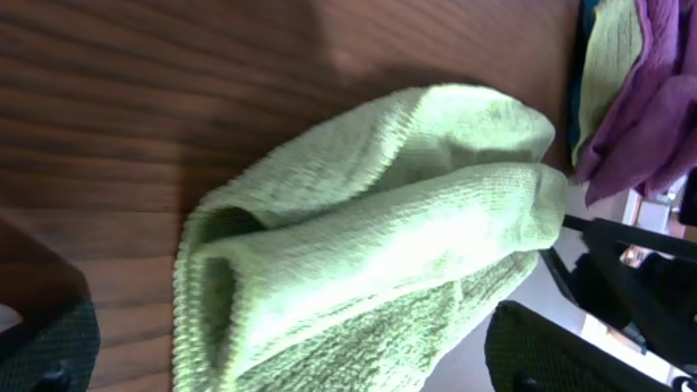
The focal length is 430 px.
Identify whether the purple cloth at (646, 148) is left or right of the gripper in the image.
With the gripper as reference, the purple cloth at (646, 148) sits to the right.
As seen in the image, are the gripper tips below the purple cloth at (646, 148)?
Yes.
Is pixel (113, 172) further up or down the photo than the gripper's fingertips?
In the photo, pixel (113, 172) appears further up.
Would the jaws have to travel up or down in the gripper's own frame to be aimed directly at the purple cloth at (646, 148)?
In the gripper's own frame, the vertical direction toward the purple cloth at (646, 148) is down.
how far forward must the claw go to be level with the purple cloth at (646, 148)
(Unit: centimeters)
The purple cloth at (646, 148) lies ahead of the gripper tips, along the gripper axis, by 25.8 centimeters.
